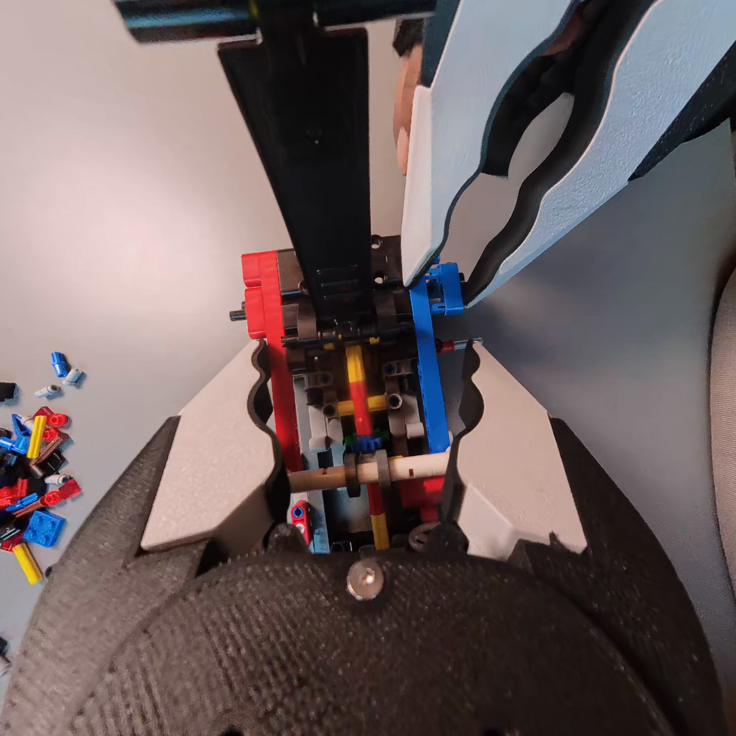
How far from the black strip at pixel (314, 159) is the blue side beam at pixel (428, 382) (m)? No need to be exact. 0.09 metres.
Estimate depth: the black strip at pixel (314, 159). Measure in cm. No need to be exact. 7 centimetres.
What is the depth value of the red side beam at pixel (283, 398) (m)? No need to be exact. 0.13 metres.
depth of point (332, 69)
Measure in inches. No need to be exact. 2 inches.
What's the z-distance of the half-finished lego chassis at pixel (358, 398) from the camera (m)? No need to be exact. 0.13 metres.
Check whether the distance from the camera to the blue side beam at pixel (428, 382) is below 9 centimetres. No.
